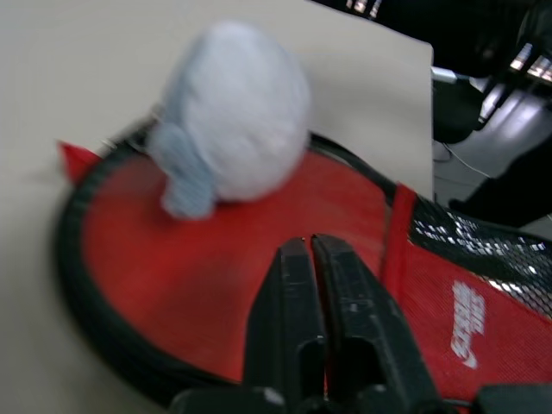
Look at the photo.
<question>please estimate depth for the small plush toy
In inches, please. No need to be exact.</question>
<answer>About 5 inches</answer>
